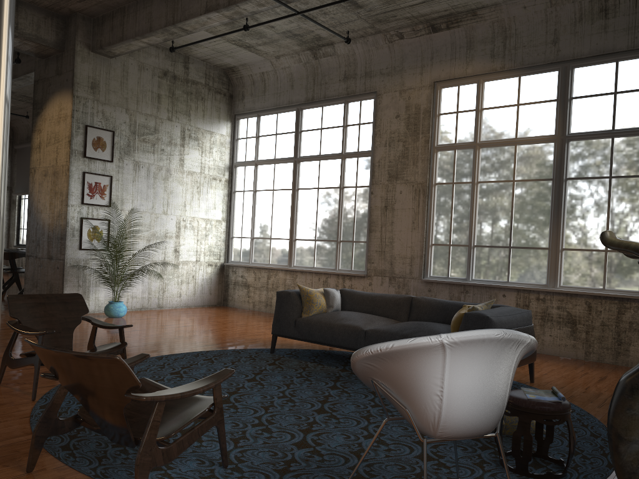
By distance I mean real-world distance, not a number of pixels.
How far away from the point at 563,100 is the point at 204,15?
17.7ft

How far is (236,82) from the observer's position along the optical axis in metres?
12.4

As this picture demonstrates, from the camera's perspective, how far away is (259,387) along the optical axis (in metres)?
5.32

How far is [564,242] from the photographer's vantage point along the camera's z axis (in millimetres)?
8141

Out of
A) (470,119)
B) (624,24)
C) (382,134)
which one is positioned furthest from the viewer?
(382,134)

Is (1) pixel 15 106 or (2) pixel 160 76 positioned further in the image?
(1) pixel 15 106

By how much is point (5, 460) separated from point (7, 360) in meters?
1.86

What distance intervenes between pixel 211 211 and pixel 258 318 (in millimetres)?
2932

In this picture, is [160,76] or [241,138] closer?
[160,76]

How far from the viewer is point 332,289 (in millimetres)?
7598

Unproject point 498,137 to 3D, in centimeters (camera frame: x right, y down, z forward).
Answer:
(285, -191, 879)

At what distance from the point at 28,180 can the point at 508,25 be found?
53.3 feet

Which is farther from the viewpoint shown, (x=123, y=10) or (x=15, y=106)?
(x=15, y=106)

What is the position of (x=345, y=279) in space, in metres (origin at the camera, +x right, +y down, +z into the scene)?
(0.49, 0.41, 10.48)

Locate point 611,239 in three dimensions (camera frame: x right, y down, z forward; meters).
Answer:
(1.17, -0.07, 2.22)

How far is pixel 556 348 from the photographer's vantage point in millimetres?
8110

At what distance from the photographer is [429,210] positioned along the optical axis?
947 cm

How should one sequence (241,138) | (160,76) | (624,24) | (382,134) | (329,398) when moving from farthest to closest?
(241,138)
(160,76)
(382,134)
(624,24)
(329,398)

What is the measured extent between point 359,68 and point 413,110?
150cm

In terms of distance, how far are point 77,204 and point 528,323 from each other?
25.4ft

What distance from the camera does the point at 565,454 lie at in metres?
3.90

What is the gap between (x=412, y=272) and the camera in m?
9.60

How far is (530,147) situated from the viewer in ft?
27.8
